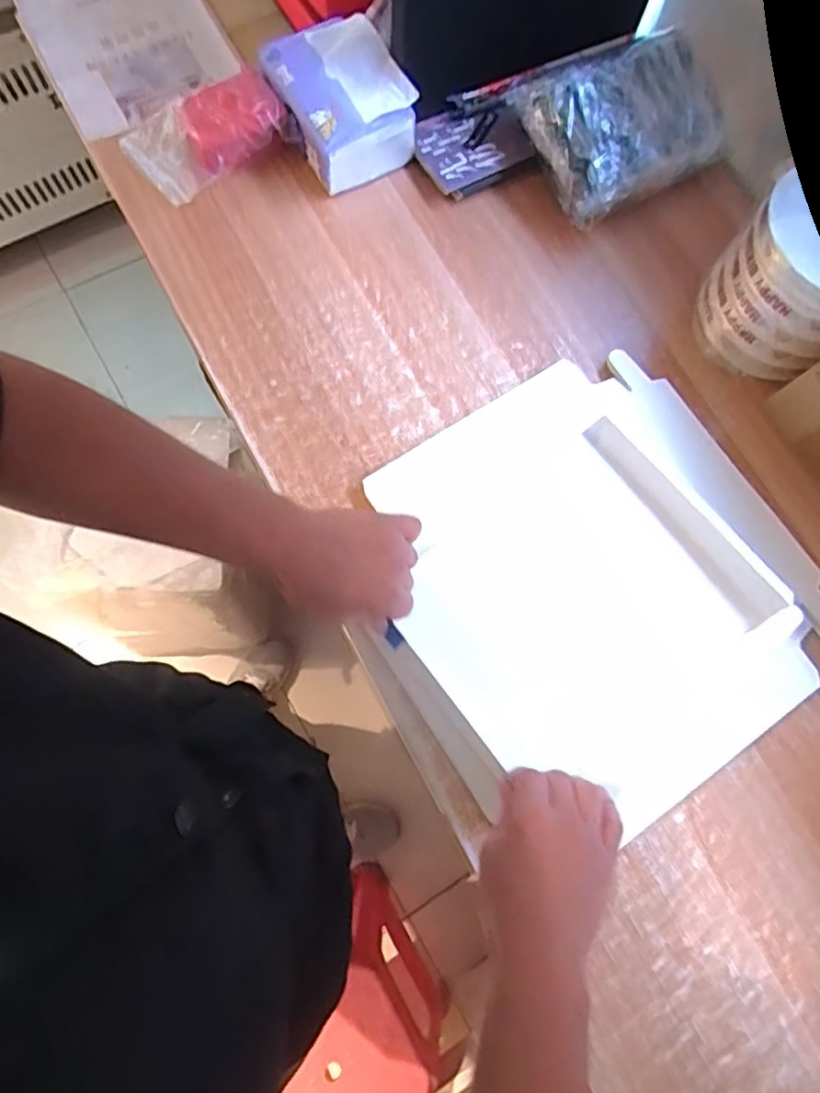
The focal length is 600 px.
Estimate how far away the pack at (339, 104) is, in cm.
59.7
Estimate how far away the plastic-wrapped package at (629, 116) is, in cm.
61.0
